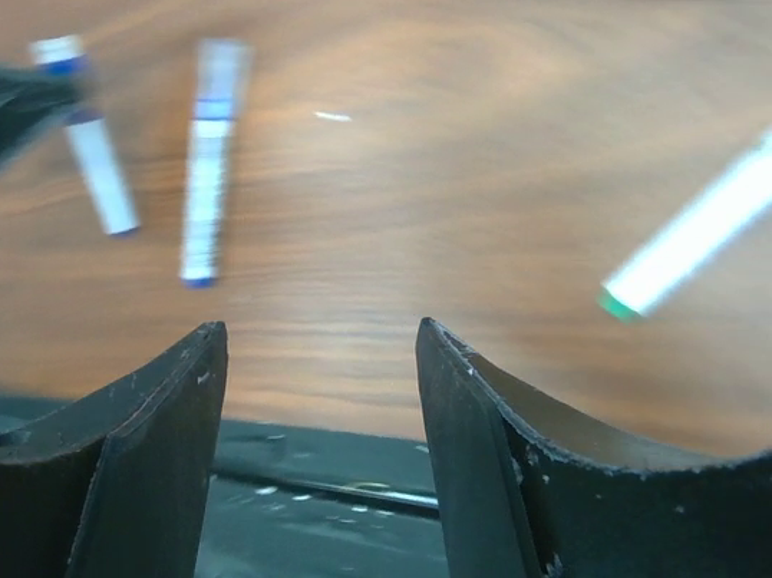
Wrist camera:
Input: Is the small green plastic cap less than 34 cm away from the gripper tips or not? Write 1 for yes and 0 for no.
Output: 1
